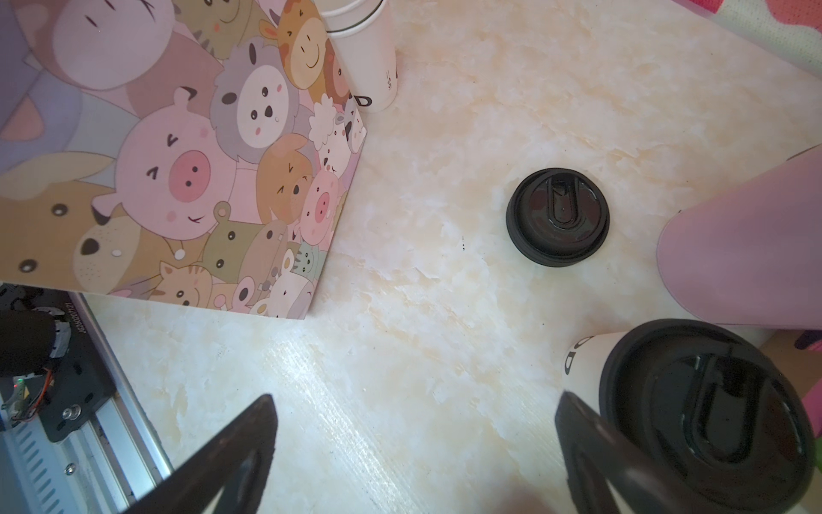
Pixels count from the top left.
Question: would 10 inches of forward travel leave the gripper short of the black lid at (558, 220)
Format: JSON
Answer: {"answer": false}

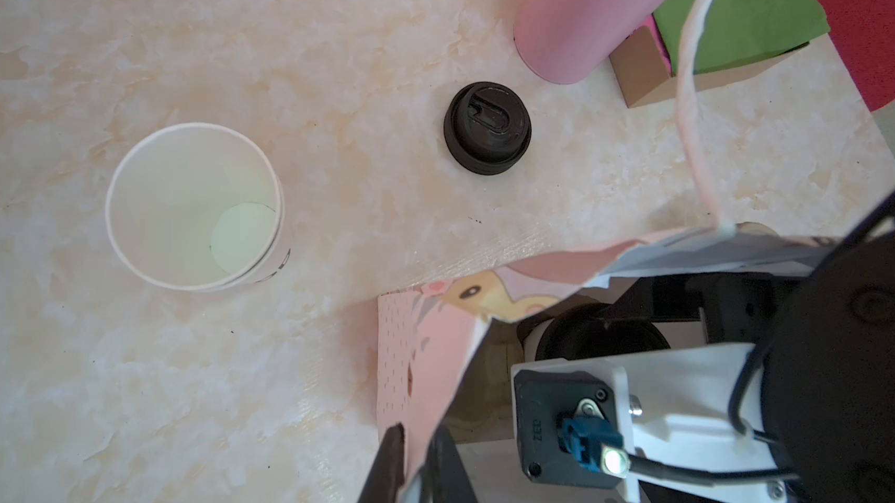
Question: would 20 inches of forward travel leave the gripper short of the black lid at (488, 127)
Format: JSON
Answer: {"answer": false}

